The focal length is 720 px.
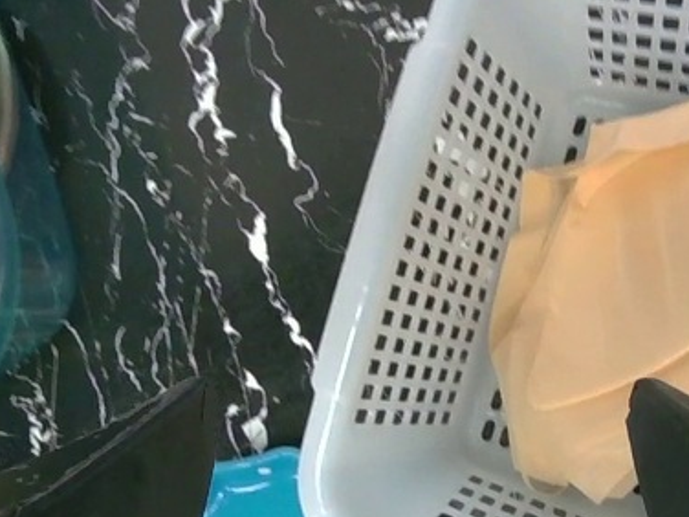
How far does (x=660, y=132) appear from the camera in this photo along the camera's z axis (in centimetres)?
27.2

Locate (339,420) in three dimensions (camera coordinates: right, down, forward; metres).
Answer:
(-0.002, 0.062, 0.275)

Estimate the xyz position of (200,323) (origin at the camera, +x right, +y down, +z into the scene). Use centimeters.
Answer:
(-8.3, 3.9, 43.0)

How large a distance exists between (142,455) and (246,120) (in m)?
0.34

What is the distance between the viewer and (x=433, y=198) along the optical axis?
0.29m

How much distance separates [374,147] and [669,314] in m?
0.20

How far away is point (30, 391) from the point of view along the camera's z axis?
475mm

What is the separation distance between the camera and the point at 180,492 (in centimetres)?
12.8

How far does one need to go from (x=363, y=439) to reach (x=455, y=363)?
2.68 inches

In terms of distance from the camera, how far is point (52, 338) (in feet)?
1.55

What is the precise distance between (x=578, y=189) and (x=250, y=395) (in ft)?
0.70

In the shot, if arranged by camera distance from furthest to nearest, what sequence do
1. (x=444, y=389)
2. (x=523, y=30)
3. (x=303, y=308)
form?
(x=303, y=308) → (x=444, y=389) → (x=523, y=30)

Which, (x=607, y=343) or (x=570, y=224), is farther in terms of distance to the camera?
(x=570, y=224)

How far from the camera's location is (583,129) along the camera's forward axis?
349 mm

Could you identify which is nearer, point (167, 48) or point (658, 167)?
point (658, 167)

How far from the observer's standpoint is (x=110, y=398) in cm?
45.0

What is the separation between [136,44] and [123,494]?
16.50 inches

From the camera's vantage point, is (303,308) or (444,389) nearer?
(444,389)

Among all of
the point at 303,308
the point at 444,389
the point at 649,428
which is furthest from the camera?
the point at 303,308

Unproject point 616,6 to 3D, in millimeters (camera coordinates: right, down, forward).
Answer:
(110, -102, 285)

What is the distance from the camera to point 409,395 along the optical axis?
0.31 meters

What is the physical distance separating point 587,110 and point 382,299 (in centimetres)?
15.3

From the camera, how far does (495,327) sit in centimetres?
33.6
